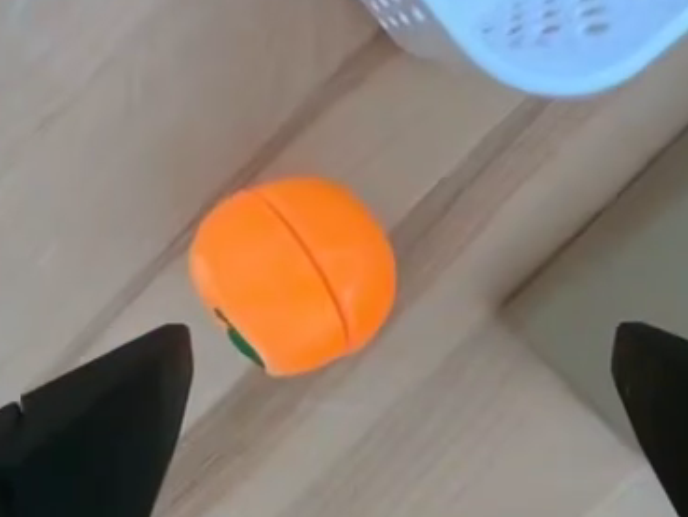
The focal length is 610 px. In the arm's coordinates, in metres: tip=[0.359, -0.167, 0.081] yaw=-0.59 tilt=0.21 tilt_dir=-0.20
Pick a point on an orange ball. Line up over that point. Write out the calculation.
Orange ball: at (293, 256)
Where the gripper would land: (360, 283)
Offset right in the image: about -0.016 m
Offset up in the image: about 0.007 m
Image right, in the arm's axes = (cos(yaw), sin(yaw)) = (cos(-0.59), sin(-0.59)) = (0.831, -0.556)
Image up, in the arm's axes = (-sin(yaw), cos(yaw)) = (0.556, 0.831)
Move = offset right * image right + offset up * image up = -0.016 * (0.831, -0.556) + 0.007 * (0.556, 0.831) = (-0.009, 0.015) m
Target = tip + move = (0.359, -0.167) + (-0.009, 0.015) = (0.350, -0.152) m
Distance to move = sqrt((-0.009)^2 + 0.015^2) = 0.017 m
Already lined up (within 0.02 m)? 0.017 < 0.02, so yes
